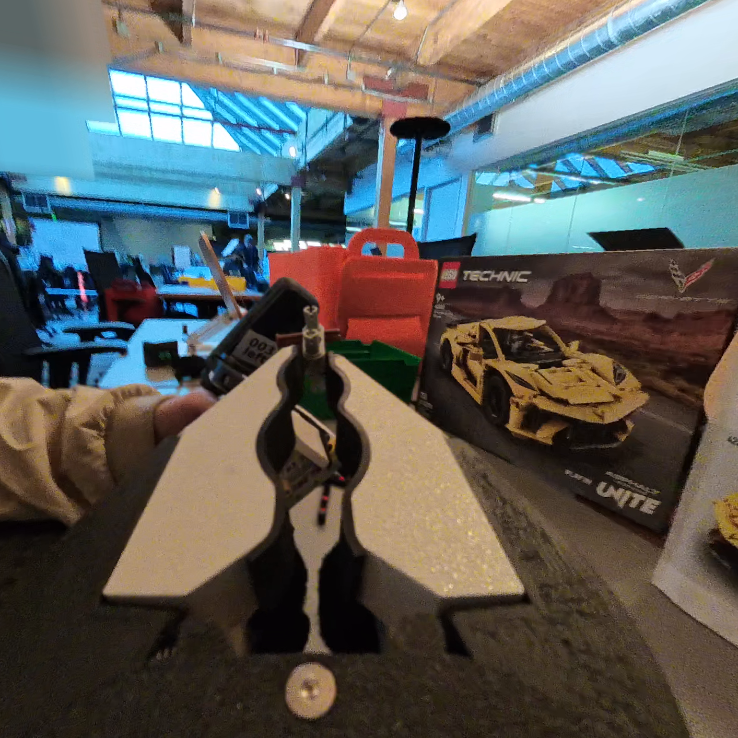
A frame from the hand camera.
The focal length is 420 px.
Question: How far does the point at (398, 130) lie from the point of view of this shot? Answer in a sentence.
Answer: From the viewpoint of this photo, the point at (398, 130) is 3065 mm away.

Question: At what distance from the camera does the point at (663, 736) appear? Answer in a sentence.
Answer: Judging by eye, the point at (663, 736) is 50 mm from the camera.

Question: Is the distance from the camera to the point at (344, 283) smaller than the distance from the camera to the point at (481, 343)? True or false?
Answer: False

Question: Compare the depth of the point at (156, 468) and the point at (260, 396); which is closer to the camera? Answer in a sentence.
Answer: Checking the point at (156, 468) against the point at (260, 396), the one with less depth is the point at (156, 468).

Question: Work out how far the point at (674, 485) is from the camera's viewpoint. Answer in a sentence.
Answer: The z-distance from the camera to the point at (674, 485) is 419 mm.

